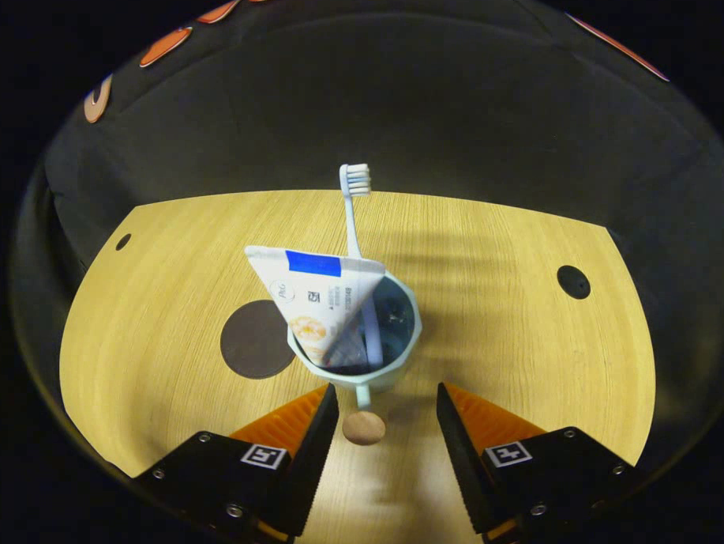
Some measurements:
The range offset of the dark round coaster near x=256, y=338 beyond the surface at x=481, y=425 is one hundred seventy-six millimetres.
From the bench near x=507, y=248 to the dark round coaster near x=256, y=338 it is three hundred forty-nine millimetres.
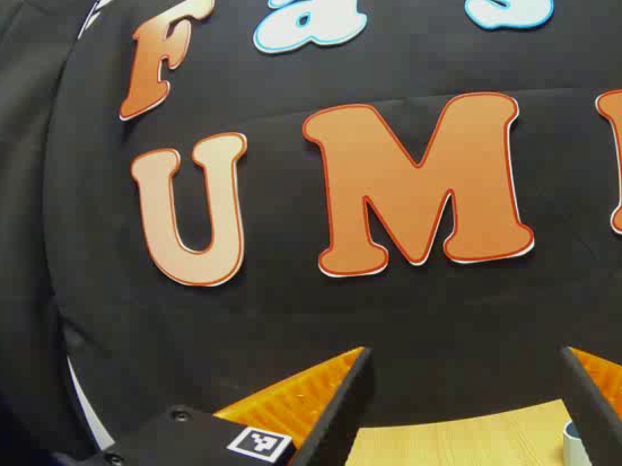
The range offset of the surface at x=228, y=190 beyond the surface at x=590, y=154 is two hundred six millimetres.
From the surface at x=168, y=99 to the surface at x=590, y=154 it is eight hundred sixty-two millimetres.
